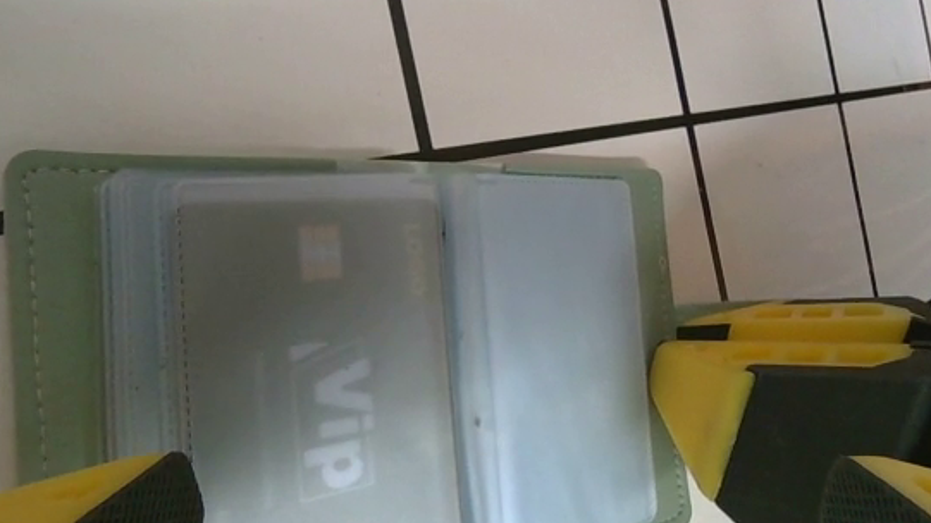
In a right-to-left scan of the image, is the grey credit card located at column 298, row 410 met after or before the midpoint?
after

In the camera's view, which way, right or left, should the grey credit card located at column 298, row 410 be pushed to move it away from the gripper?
left

